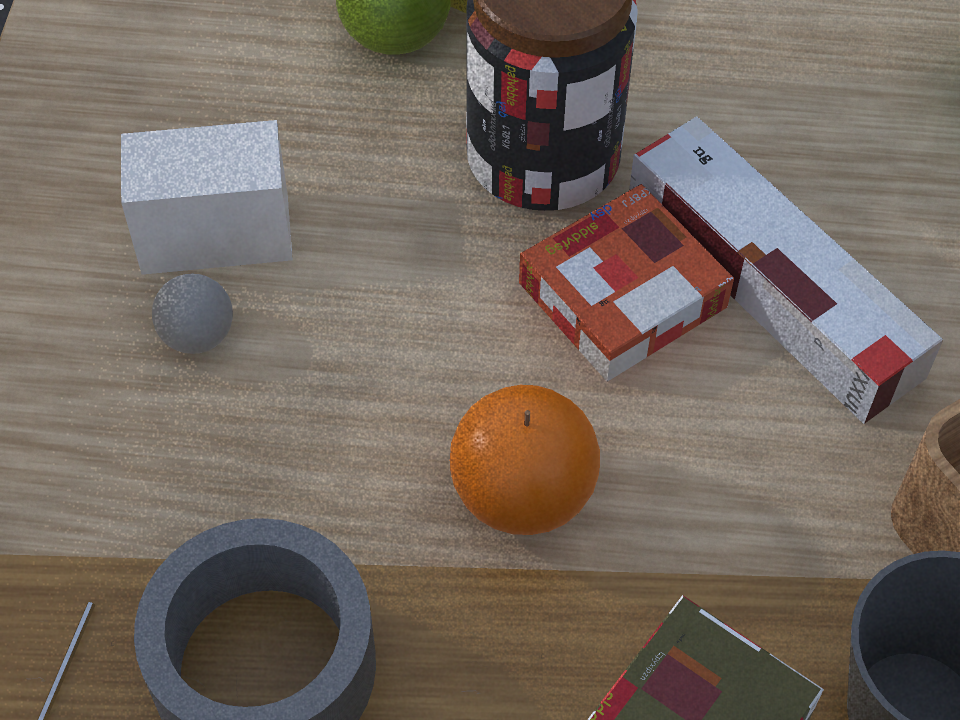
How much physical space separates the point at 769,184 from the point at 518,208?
0.136 meters

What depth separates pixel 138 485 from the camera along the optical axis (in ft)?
2.641

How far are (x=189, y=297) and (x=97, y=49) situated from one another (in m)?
0.224

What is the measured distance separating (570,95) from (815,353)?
17.8 cm

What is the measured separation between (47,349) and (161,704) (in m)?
0.232

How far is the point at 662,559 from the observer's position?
30.89 inches

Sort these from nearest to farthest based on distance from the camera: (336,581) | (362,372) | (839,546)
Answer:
1. (336,581)
2. (839,546)
3. (362,372)

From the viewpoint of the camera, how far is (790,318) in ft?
2.723

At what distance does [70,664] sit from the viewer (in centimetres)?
75.3

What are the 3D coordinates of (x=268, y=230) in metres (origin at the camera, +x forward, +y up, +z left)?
(0.856, 0.067, 0.110)

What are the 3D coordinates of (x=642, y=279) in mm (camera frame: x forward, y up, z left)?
(840, 41, -83)

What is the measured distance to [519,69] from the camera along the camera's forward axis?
80.4cm

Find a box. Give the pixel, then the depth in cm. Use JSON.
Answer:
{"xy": [624, 281], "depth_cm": 83.9}

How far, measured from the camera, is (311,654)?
0.756 m

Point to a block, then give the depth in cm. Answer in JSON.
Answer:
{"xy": [206, 197], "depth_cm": 82.8}

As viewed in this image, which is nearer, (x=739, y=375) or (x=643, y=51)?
(x=739, y=375)

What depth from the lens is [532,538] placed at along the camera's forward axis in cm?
79.0

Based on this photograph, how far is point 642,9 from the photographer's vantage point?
983 mm

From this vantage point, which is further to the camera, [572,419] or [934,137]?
[934,137]
